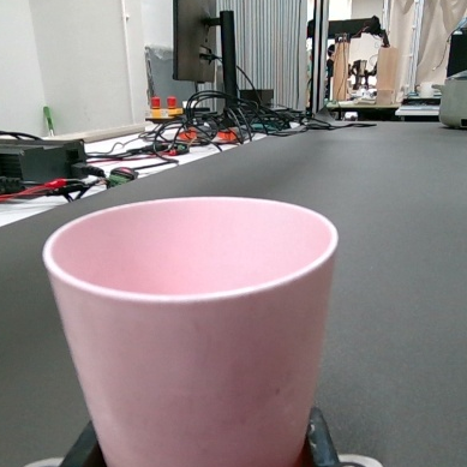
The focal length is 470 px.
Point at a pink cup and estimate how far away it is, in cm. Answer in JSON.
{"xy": [192, 298], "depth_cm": 8.6}
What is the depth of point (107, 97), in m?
2.584
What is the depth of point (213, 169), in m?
0.722
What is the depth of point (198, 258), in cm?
14.9
